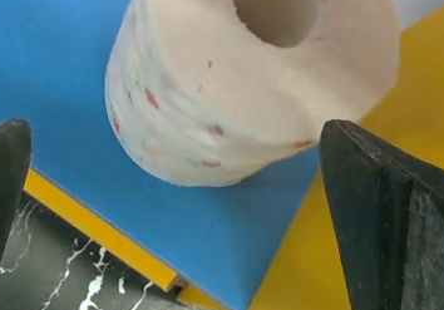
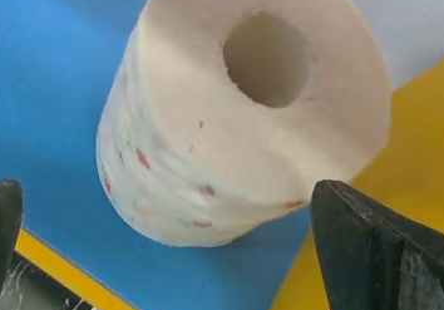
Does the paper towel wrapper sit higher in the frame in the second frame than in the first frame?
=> no
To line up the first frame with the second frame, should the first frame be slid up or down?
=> down
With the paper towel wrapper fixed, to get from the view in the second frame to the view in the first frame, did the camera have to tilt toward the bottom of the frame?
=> yes
